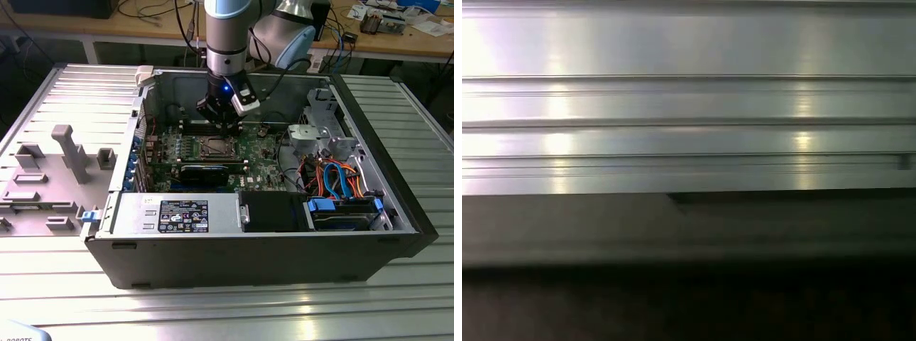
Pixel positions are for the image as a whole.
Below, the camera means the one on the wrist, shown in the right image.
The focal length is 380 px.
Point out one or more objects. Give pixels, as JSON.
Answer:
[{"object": "ribbed metal table", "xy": [677, 86]}]

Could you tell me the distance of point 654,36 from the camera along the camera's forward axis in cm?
19.1

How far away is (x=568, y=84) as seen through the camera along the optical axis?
0.195 metres

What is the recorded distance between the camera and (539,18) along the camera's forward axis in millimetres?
187

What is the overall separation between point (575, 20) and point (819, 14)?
0.415 ft

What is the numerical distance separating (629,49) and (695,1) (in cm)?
4.1

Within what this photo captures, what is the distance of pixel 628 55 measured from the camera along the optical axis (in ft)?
0.625

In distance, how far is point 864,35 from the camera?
8.00 inches

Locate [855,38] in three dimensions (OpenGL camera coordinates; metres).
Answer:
(0.089, 0.071, -0.203)

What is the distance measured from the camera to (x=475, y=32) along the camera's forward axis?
18.5cm

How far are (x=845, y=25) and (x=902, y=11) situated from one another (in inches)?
1.27

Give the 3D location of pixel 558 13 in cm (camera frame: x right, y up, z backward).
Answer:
(-6.6, 7.9, -18.7)

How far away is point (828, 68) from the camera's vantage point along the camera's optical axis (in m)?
0.203

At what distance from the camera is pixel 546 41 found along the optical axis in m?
0.187

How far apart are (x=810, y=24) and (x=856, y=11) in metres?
0.027
